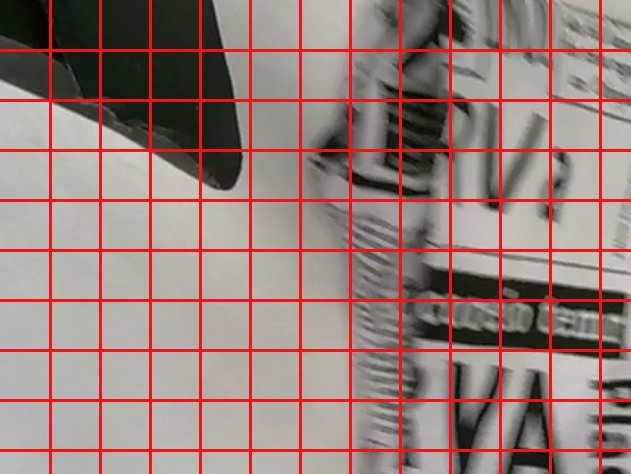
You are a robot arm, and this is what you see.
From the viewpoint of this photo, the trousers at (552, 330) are 302 mm away.
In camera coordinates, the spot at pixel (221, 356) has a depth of 316 mm.
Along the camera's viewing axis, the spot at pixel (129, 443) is 315 mm out.
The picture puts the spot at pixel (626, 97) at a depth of 293 mm.
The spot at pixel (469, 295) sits 287 mm from the camera.
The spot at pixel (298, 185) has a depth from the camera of 311 mm.
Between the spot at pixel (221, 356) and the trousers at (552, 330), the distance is 150 mm.
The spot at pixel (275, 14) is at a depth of 301 mm.
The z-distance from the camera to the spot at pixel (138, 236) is 305 mm.
